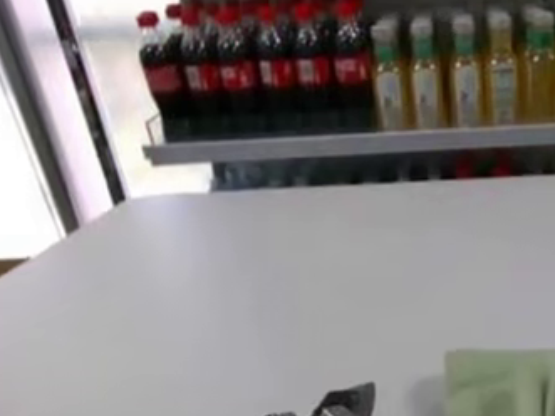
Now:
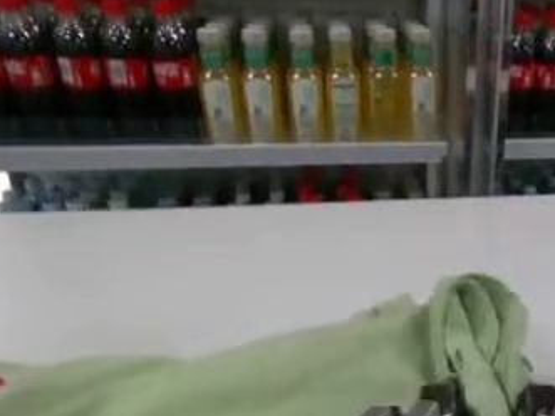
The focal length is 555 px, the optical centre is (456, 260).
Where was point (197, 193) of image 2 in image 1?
[364, 178]
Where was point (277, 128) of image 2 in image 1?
[440, 114]
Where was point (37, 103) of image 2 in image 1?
[244, 102]
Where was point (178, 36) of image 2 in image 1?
[356, 34]
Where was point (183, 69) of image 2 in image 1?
[359, 64]
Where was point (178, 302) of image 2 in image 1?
[403, 260]
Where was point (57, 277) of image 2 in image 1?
[303, 239]
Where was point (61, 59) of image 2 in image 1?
[262, 63]
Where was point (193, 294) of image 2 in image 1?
[414, 253]
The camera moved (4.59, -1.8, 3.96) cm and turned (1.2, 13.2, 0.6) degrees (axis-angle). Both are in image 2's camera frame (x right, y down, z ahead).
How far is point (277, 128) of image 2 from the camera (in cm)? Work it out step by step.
Match in image 1: (440, 114)
Lens distortion: small
Without the rotation = (440, 114) rotated by (-1.2, -13.2, -0.6) degrees = (308, 122)
Disparity in x = 308 - 277 = 31 px
Pixels from centre = 308 - 456 = -148 px
Depth = (focal length * move right - pixels from centre * move ahead) / disparity = (555 * 4.59 - (-148) * 3.96) / 31 = (2547.45 - (-586.08)) / 31 = 3133.53 / 31 = 101.1 cm
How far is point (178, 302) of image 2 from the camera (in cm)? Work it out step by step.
Match in image 1: (403, 260)
Lens distortion: small
Without the rotation = (403, 260) rotated by (-1.2, -13.2, -0.6) degrees = (269, 273)
Disparity in x = 269 - 178 = 91 px
Pixels from centre = 269 - 456 = -187 px
Depth = (focal length * move right - pixels from centre * move ahead) / disparity = (555 * 4.59 - (-187) * 3.96) / 91 = (2547.45 - (-740.52)) / 91 = 3287.97 / 91 = 36.1 cm
